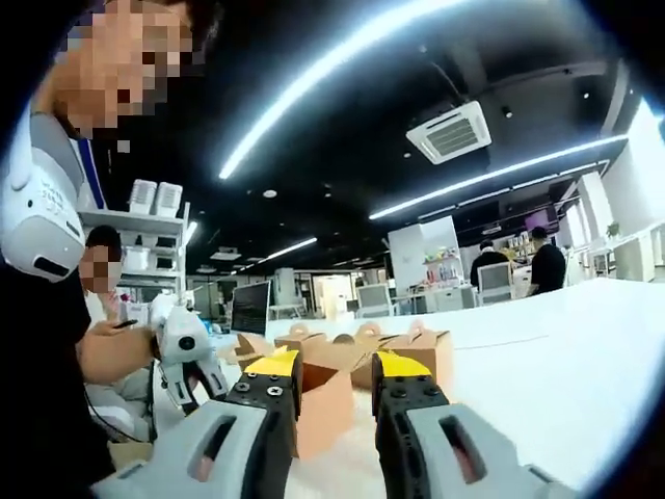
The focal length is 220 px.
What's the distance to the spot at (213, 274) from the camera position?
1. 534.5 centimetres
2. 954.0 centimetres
1
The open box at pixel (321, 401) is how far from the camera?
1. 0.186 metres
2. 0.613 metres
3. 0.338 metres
1
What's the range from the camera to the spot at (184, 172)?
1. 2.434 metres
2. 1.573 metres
1
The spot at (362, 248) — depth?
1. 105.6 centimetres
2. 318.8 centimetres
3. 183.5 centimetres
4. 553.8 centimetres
4
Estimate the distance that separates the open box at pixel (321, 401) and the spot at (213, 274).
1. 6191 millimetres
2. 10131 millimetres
1
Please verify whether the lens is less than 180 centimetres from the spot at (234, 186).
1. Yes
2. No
2
